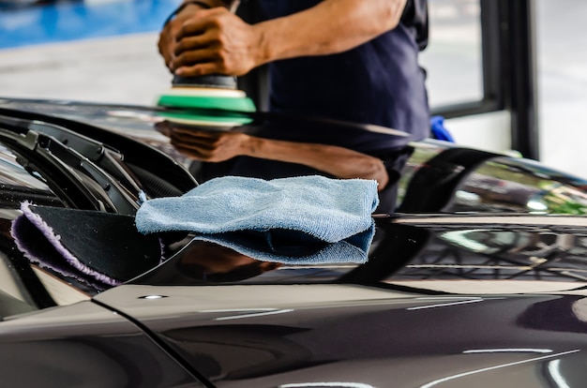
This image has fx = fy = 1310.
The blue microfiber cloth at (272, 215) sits 1.50 m from the camera.
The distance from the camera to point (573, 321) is 1.41 m.
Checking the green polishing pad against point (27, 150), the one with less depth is point (27, 150).
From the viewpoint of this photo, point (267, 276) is 1.44 m away.
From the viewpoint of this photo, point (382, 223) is 1.58 m away.
